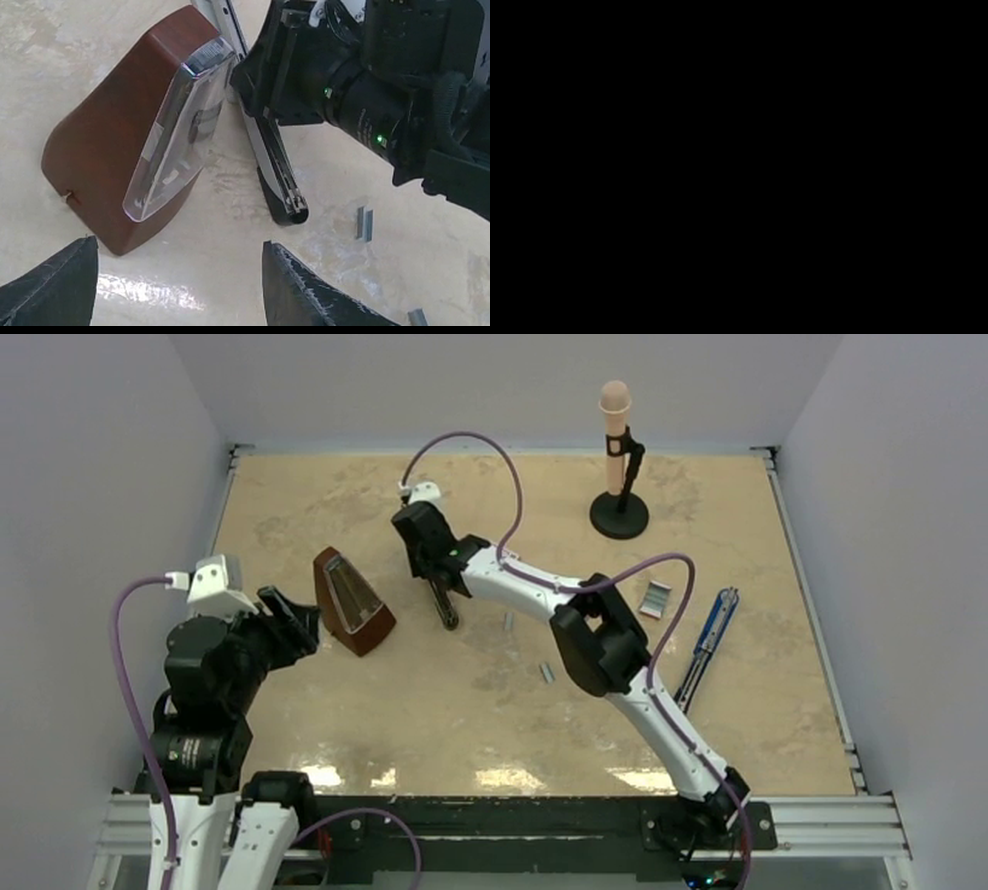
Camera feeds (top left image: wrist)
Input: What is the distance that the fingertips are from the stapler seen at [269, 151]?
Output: My estimate: 31.4 cm.
